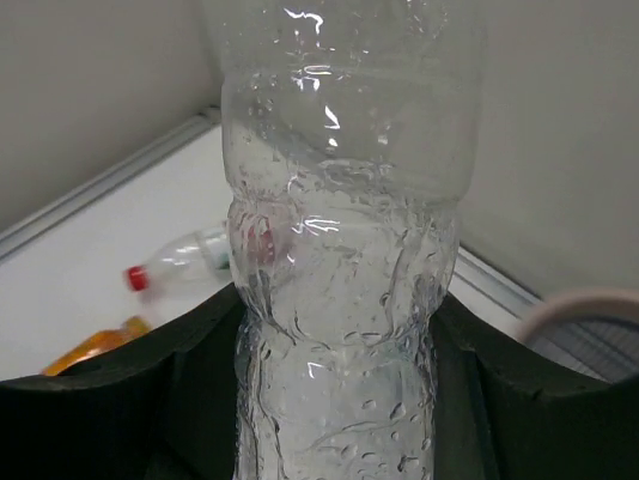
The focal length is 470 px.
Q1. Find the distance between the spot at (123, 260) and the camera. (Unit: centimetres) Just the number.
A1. 67.7

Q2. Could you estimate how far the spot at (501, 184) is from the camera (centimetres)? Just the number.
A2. 53.6

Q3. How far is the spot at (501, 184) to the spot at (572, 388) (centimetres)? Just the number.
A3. 51.6

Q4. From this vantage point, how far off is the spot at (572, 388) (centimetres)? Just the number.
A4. 6.0

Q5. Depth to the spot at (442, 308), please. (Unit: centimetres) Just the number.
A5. 11.1

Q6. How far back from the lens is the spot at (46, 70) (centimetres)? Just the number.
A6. 66.4

